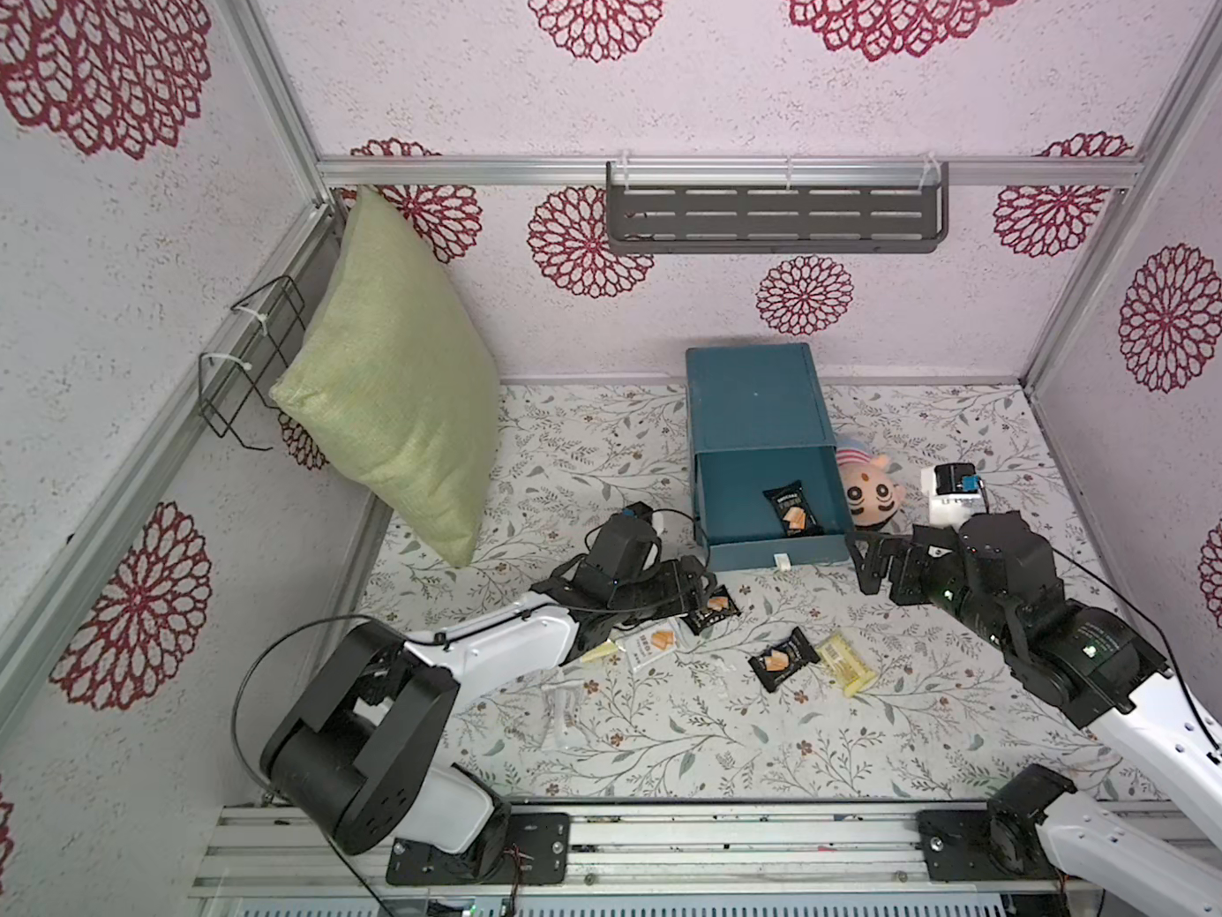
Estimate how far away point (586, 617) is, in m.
0.64
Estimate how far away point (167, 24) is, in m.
0.70
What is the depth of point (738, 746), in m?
0.83
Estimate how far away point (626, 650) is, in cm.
90.0
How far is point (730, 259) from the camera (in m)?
1.11
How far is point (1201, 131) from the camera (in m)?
0.88
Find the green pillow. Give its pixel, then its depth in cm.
(414, 420), 85.8 cm
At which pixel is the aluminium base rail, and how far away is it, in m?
(845, 846), 0.772 m
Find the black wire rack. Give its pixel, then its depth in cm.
(237, 389), 77.0 cm
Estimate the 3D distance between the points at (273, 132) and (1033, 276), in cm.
118.3
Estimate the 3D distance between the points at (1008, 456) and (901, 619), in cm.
38.9
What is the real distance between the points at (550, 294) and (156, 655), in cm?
73.0
